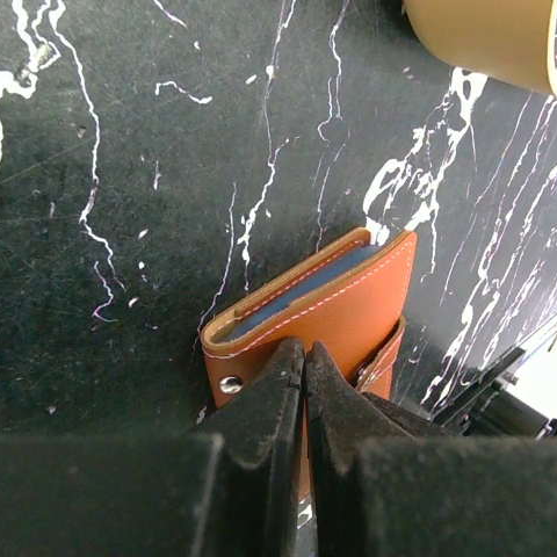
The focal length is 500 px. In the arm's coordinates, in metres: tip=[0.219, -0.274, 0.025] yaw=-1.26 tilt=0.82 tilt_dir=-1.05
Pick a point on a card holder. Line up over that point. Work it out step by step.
Card holder: pixel (330, 302)
Spot straight below the gripper: (269, 319)
Error right in the picture ≈ 0.011 m
Error up in the picture ≈ 0.010 m
Picture right, in the arm's axes = (cos(yaw), sin(yaw)) = (cos(-1.26), sin(-1.26)) = (0.306, -0.952)
Picture up, in the arm's axes = (-sin(yaw), cos(yaw)) = (0.952, 0.306)
Move = error right × picture right + error up × picture up = 0.011 × (0.306, -0.952) + 0.010 × (0.952, 0.306) = (0.013, -0.007) m
Goal = tip + move = (0.219, -0.274) + (0.013, -0.007) = (0.232, -0.281) m
Length of the move = √(0.013² + (-0.007)²) = 0.015 m
Already lined up (within 0.02 m)? 0.015 < 0.02, so yes
